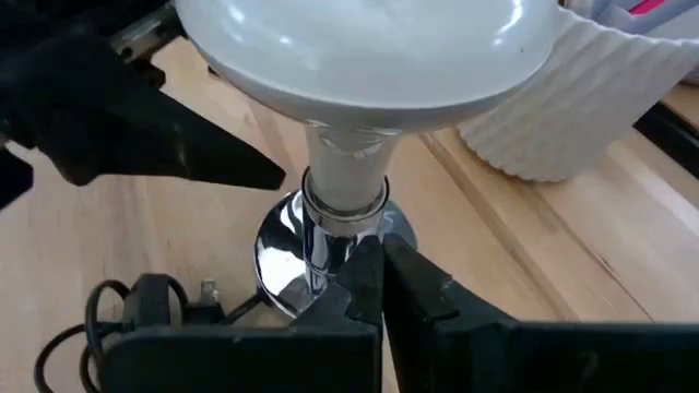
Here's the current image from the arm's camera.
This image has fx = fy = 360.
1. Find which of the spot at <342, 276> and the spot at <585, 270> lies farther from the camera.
the spot at <585, 270>
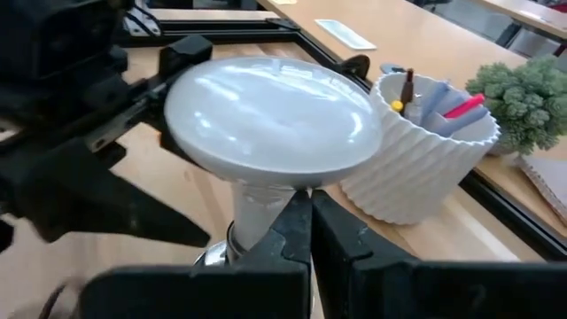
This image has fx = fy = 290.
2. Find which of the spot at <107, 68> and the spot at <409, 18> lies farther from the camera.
the spot at <409, 18>
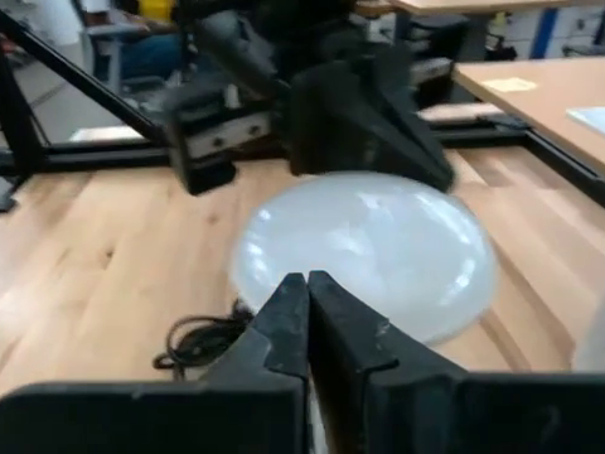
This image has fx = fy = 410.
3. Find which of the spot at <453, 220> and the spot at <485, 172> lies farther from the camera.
the spot at <485, 172>
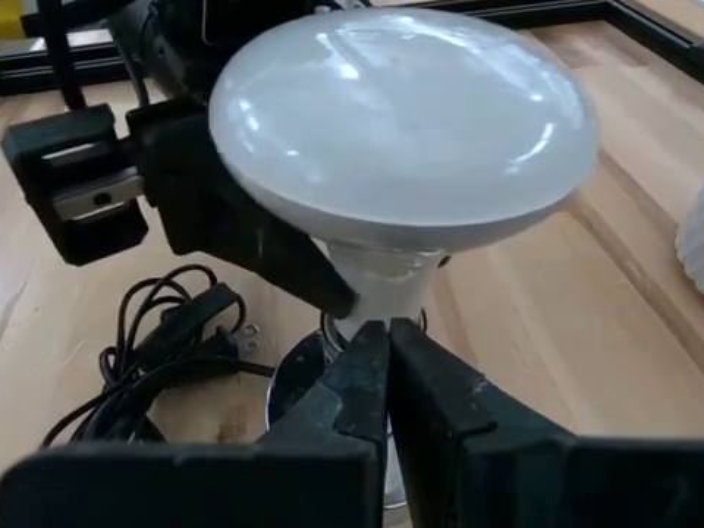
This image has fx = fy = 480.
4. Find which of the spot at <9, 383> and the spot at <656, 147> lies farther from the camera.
the spot at <656, 147>
